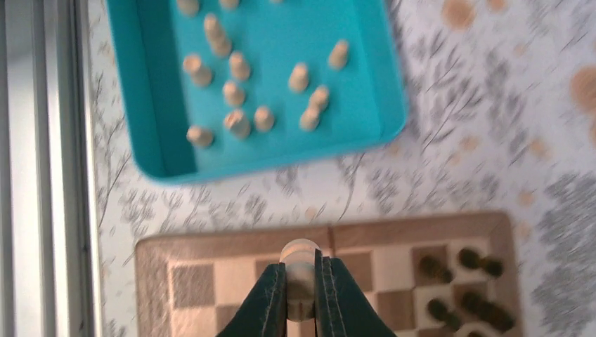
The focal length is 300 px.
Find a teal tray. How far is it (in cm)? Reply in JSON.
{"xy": [286, 33], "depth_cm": 25.8}
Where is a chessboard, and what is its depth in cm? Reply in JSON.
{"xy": [199, 269], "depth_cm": 21.9}
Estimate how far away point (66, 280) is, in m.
0.24
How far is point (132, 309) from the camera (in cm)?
23.9
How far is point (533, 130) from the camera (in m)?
0.27
